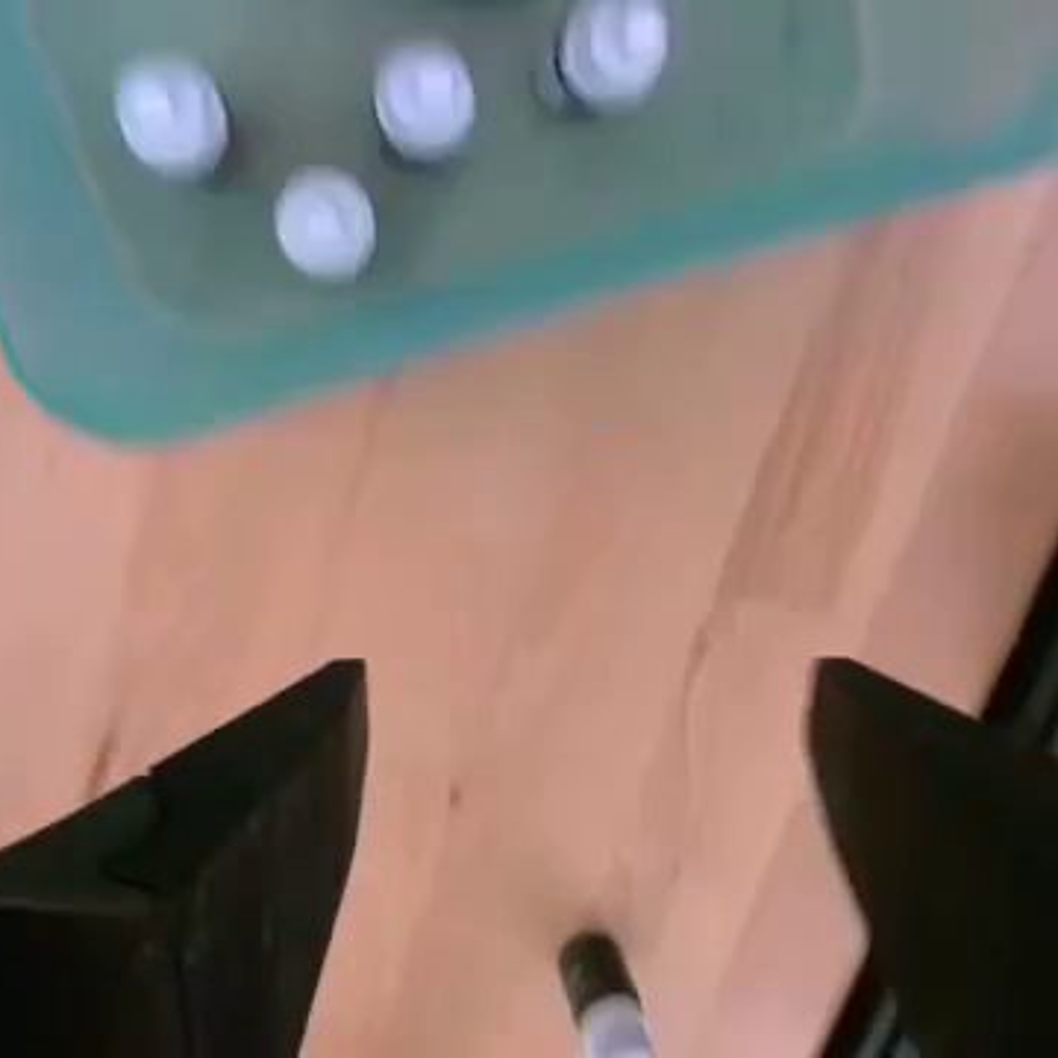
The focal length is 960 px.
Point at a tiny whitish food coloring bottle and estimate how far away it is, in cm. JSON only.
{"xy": [174, 113], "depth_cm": 15.7}
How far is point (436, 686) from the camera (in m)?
0.238
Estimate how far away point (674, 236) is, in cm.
21.4
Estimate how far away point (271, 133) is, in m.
0.194
